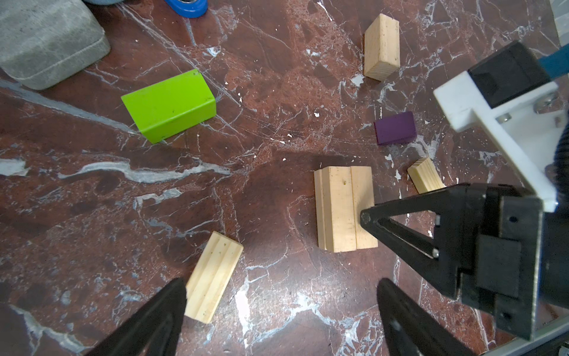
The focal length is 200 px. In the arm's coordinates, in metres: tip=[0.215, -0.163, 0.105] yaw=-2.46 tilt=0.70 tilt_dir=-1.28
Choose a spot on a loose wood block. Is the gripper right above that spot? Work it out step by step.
Loose wood block: pixel (214, 277)
Where the gripper would land: (248, 254)
Offset right in the picture ≈ -0.029 m
Offset up in the picture ≈ -0.012 m
Picture right, in the arm's axes = (cos(yaw), sin(yaw)) = (cos(-2.46), sin(-2.46)) = (-0.777, -0.630)
Picture up, in the arm's axes = (-sin(yaw), cos(yaw)) = (0.630, -0.777)
Move = offset right × picture right + offset up × picture up = -0.029 × (-0.777, -0.630) + (-0.012) × (0.630, -0.777) = (0.015, 0.028) m
Target = tip + move = (0.215, -0.163) + (0.015, 0.028) = (0.230, -0.135) m
Length of the move = √(0.015² + 0.028²) = 0.032 m
Lined up (within 0.02 m)? 0.032 ≥ 0.02, so no
